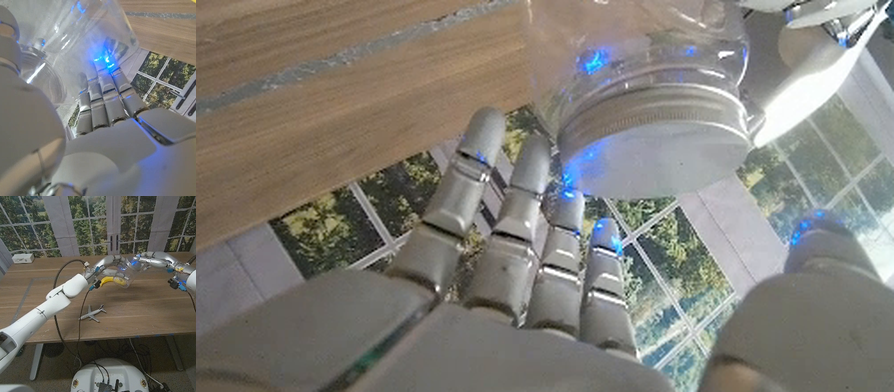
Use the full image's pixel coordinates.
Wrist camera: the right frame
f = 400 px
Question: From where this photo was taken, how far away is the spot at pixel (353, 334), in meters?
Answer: 0.067 meters.

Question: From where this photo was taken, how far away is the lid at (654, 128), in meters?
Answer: 0.149 meters.

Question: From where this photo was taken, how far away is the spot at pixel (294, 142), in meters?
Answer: 0.508 meters.

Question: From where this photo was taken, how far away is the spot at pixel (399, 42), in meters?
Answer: 0.452 meters.

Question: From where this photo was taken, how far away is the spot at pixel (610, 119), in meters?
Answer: 0.153 meters.

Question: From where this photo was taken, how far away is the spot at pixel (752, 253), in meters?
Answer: 0.710 meters.

